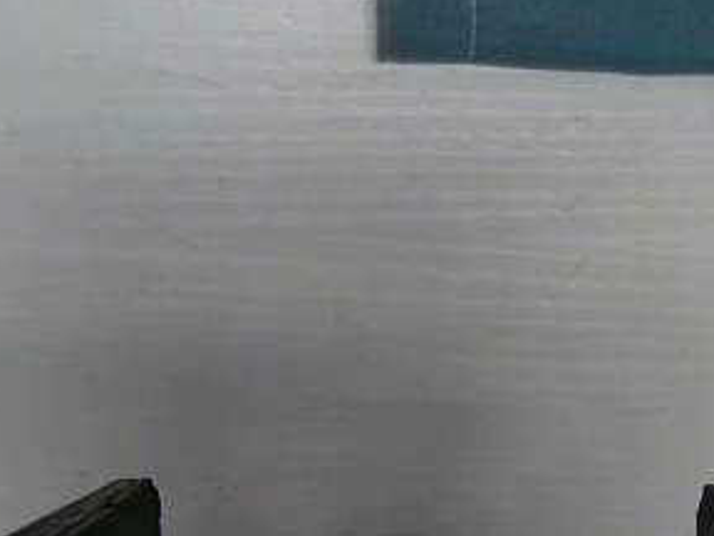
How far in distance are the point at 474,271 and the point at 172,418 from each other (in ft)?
0.268

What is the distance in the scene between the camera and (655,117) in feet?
0.728

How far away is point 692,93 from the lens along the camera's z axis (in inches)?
8.70

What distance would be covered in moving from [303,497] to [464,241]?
0.253 feet

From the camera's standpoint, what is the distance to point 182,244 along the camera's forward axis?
0.755ft

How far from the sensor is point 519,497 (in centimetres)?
24.7

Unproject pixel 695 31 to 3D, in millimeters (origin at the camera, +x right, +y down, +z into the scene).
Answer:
(75, -52, 216)

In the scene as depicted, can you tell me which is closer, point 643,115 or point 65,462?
point 643,115

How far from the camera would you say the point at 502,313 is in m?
0.234

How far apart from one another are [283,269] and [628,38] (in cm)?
9.3

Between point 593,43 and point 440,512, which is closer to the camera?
point 593,43

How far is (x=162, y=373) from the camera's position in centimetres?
23.8

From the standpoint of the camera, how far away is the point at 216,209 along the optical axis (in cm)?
22.8

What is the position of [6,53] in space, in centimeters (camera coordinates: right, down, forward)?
(-7.3, -4.4, 22.0)

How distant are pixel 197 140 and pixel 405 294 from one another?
0.190 ft

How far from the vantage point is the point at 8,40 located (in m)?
0.219

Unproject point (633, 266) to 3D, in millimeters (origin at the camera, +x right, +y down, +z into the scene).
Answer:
(66, 0, 231)

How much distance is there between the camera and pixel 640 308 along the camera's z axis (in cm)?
23.4

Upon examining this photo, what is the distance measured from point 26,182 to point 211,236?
42 millimetres

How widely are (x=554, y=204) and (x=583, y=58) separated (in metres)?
0.033

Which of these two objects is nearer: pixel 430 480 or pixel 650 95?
pixel 650 95
